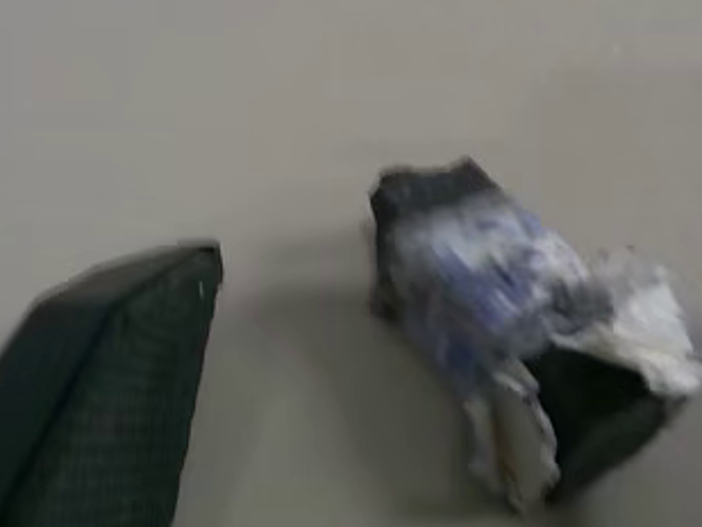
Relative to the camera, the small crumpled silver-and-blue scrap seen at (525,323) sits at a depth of 9 centimetres.
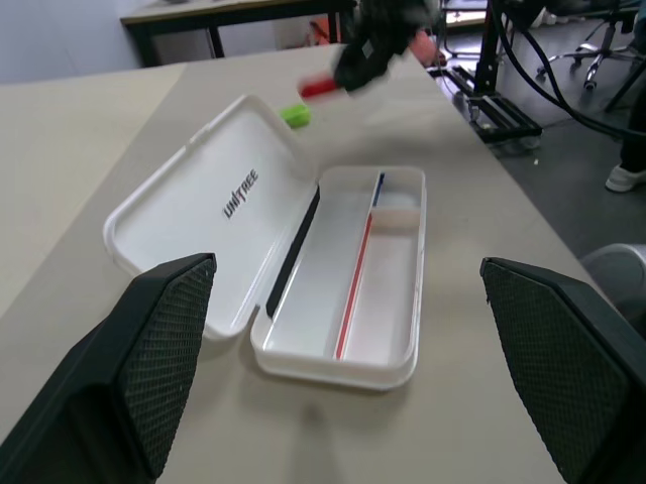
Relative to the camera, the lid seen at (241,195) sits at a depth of 25 centimetres.
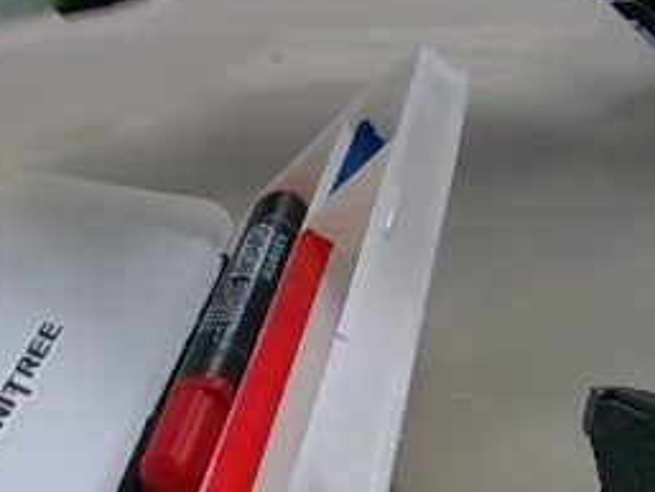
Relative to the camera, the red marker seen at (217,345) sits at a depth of 25 centimetres.
